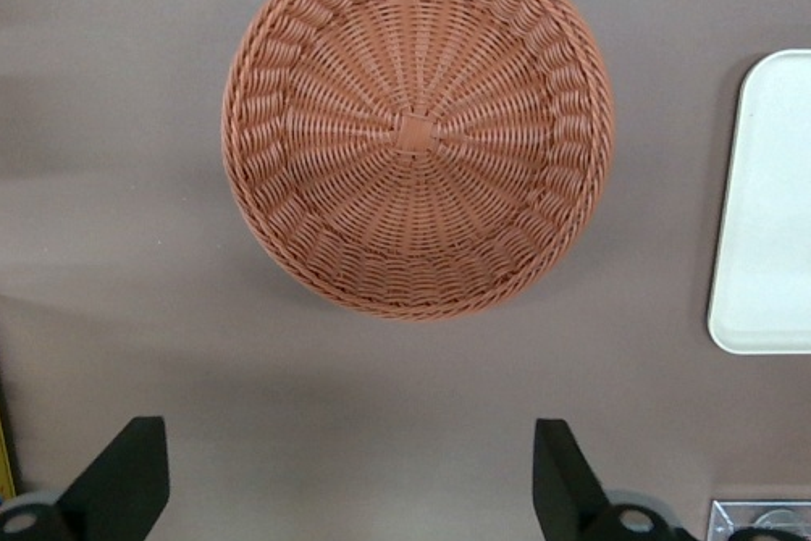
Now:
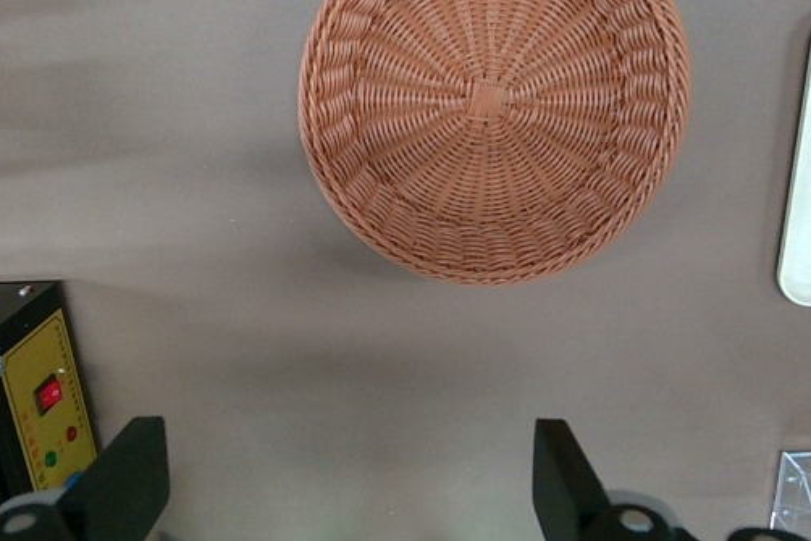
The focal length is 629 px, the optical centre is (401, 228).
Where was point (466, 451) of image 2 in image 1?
[393, 487]
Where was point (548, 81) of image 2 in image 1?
[476, 118]
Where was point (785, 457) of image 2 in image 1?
[715, 506]
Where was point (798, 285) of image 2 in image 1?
[729, 332]
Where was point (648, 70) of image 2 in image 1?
[575, 111]
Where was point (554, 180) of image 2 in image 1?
[483, 216]
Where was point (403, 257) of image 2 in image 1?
[324, 288]
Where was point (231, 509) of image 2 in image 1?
[152, 538]
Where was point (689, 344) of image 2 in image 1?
[619, 388]
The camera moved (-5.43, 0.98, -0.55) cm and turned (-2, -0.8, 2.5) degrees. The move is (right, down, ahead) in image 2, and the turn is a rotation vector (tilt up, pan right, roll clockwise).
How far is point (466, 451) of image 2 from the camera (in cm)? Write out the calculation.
Same point in image 1: (393, 487)
Lens distortion: small
With the camera's turn undone = (393, 487) rotated by (2, 0.8, -2.5) degrees = (413, 462)
Disparity in x = 413 − 466 = -53 px
Pixels from centre = 413 − 401 = 12 px
Depth = (focal length × move right − pixels from centre × move ahead) / disparity = (629 × (-5.43) − 12 × (-0.55)) / (-53) = (-3415.47 − (-6.6)) / (-53) = -3408.87 / (-53) = 64.3 cm
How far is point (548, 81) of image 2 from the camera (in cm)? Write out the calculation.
Same point in image 1: (476, 118)
Lens distortion: small
With the camera's turn undone = (476, 118) rotated by (2, 0.8, -2.5) degrees = (480, 92)
Disparity in x = 480 − 548 = -68 px
Pixels from centre = 480 − 401 = 79 px
Depth = (focal length × move right − pixels from centre × move ahead) / disparity = (629 × (-5.43) − 79 × (-0.55)) / (-68) = (-3415.47 − (-43.45)) / (-68) = -3372.02 / (-68) = 49.6 cm
